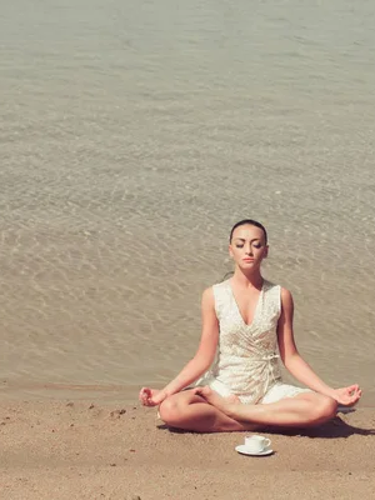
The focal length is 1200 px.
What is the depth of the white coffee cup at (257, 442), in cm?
568.4
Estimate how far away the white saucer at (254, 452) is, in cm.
567.6
